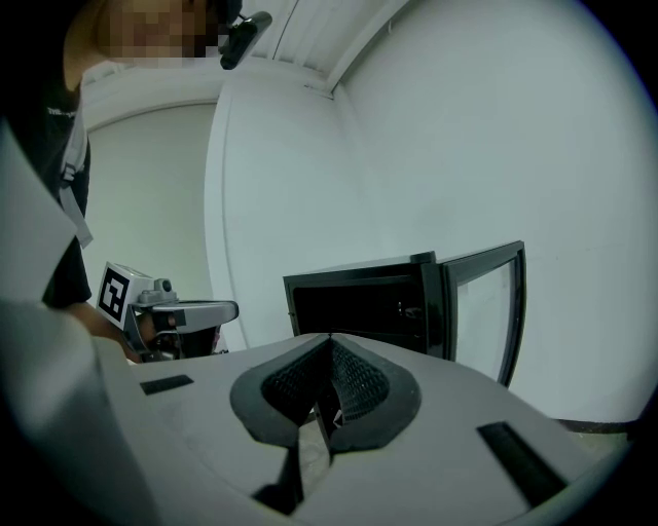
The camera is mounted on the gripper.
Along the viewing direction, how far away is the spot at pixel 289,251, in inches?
33.1 in.

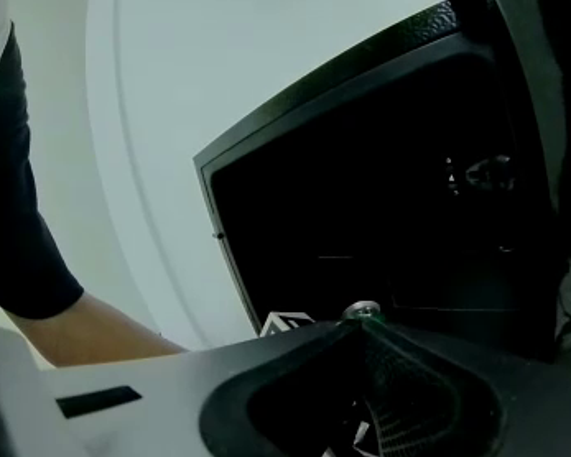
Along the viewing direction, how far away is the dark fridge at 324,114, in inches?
5.9 in.

